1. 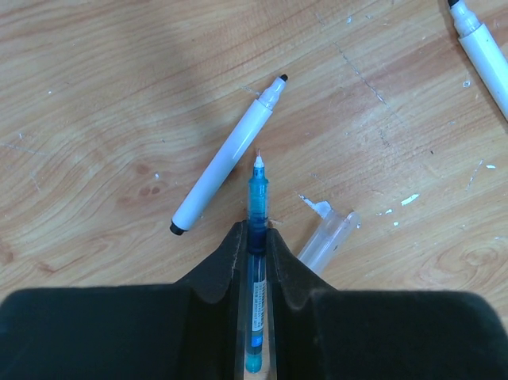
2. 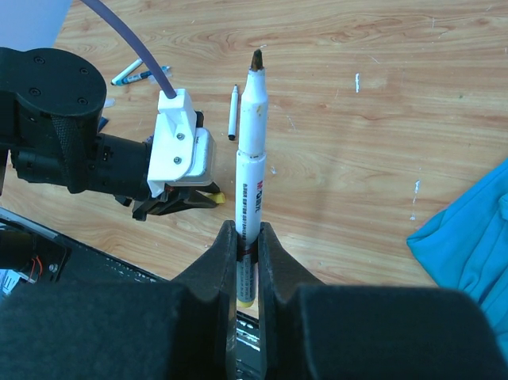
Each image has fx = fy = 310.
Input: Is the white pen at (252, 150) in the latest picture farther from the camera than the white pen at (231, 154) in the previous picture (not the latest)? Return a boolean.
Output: False
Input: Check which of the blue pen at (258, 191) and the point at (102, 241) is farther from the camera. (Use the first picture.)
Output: point at (102, 241)
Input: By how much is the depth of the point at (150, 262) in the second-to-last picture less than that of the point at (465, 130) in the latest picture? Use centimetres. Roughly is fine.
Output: 14
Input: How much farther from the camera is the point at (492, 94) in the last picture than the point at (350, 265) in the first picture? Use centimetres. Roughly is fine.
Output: 14
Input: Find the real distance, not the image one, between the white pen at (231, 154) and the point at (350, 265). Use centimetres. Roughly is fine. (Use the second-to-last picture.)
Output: 8
